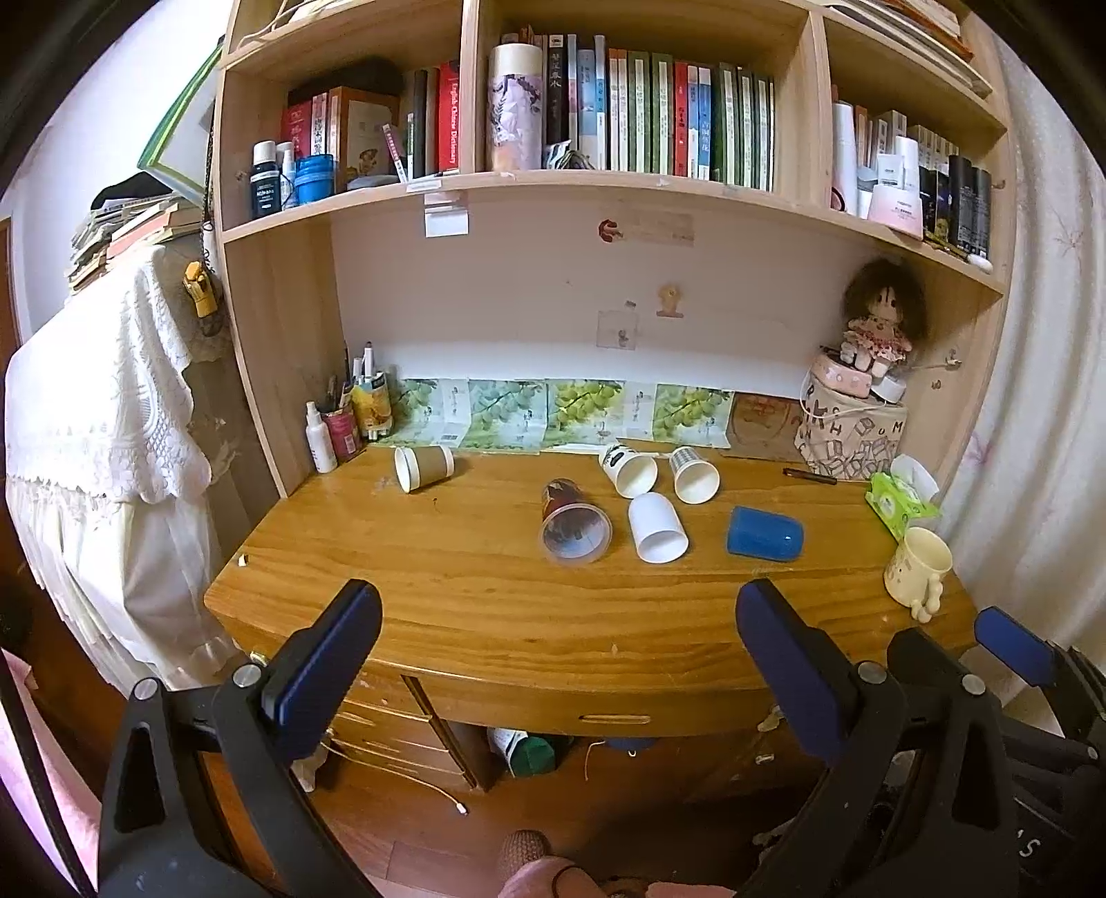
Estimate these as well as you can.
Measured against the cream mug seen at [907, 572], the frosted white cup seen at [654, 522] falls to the left in the image.
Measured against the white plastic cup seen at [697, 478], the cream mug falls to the right in the image.
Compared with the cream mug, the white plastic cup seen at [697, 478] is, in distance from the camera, farther.
